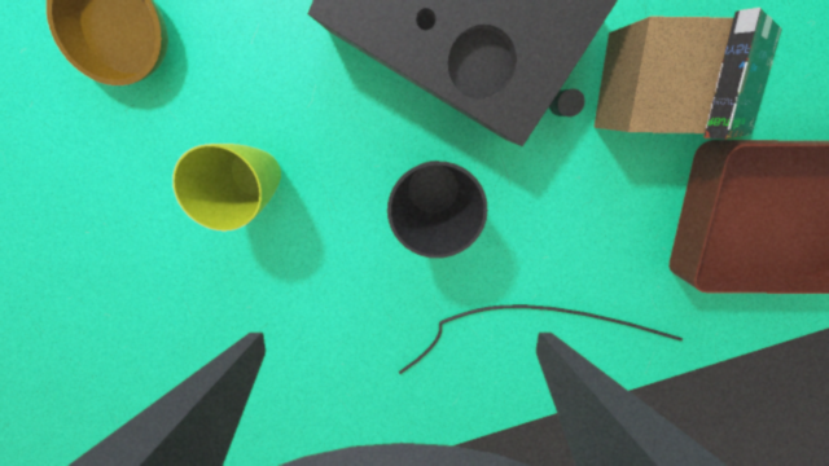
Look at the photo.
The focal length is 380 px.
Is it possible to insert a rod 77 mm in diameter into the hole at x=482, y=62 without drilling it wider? Nope.
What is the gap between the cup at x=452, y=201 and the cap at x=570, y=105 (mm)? 93 mm.
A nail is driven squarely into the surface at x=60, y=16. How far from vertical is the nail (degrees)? 76°.
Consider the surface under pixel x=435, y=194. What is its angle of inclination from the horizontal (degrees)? 0°.
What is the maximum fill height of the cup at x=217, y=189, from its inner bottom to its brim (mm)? 69 mm.
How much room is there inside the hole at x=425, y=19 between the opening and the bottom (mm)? 14 mm.
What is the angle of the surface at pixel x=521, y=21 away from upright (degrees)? 90°.
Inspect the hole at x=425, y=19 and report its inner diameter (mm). 14 mm.
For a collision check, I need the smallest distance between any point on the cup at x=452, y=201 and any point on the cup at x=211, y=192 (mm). 94 mm.
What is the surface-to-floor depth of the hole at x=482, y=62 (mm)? 15 mm.
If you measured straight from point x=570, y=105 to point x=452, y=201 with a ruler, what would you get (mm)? 127 mm.
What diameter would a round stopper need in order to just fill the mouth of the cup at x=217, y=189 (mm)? 62 mm.
